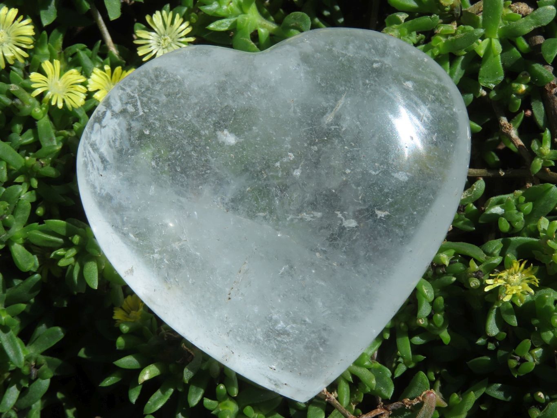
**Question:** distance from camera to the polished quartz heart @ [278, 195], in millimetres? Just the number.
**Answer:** 175

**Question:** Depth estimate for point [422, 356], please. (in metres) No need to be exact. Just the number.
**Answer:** 0.19

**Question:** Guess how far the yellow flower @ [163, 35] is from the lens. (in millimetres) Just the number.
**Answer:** 207

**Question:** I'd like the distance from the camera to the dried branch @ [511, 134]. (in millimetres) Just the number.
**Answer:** 204

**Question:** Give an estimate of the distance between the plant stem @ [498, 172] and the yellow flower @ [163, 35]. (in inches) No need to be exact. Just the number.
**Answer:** 3

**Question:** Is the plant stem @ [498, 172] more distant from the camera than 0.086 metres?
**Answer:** yes

